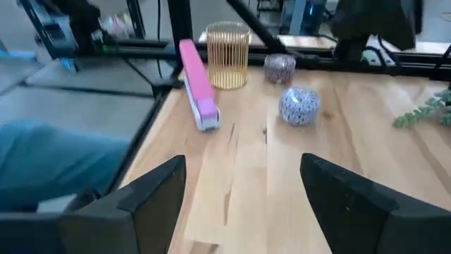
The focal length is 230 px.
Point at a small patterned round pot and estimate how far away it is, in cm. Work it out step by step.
Position in the image: (299, 102)
Endpoints: (279, 102), (318, 110)
Apparent size = √((318 − 279)² + (110 − 102)²) = 40 px
True size ≈ 5.8 cm
Distance = focal length × true size ÷ apparent size = 230 × 5.8 ÷ 40 = 33.4 cm
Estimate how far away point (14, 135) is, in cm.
51.1
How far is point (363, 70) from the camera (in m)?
0.481
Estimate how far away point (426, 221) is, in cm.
5.0
